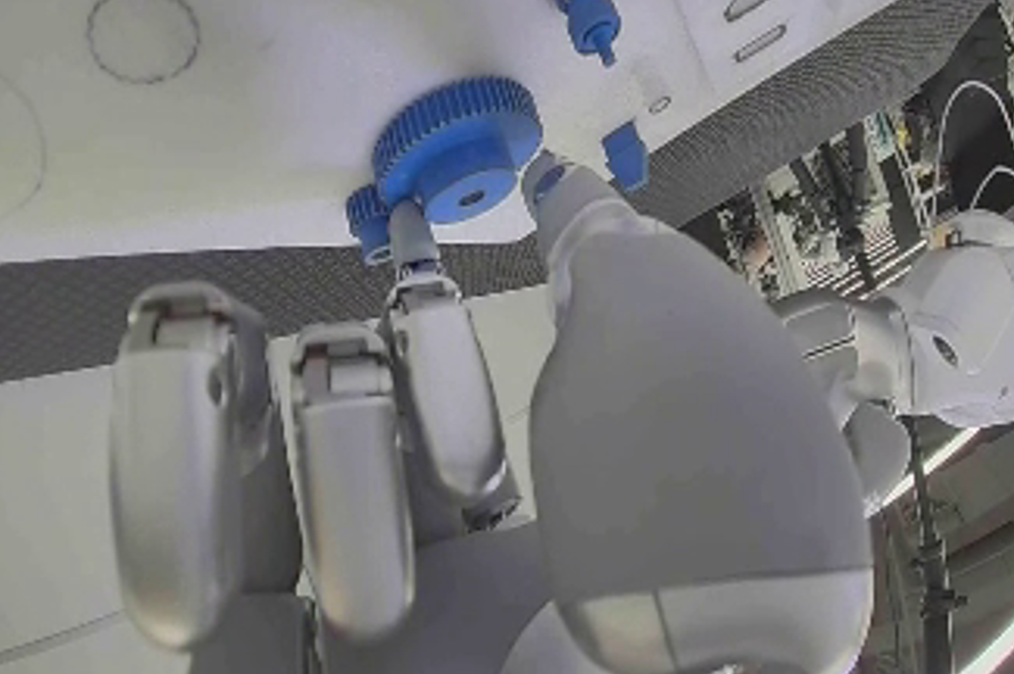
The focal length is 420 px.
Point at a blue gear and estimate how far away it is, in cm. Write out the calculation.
Location: (457, 151)
Endpoints: (378, 191), (535, 113)
Size in the image = √((535 - 378)² + (191 - 113)²) = 175 px
Real size ≈ 5.4 cm
Distance = focal length · real size / size in the image = 420 · 5.4 / 175 = 13.0 cm
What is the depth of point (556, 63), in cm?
13.3
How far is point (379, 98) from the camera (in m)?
0.112
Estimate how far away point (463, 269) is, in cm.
33.8
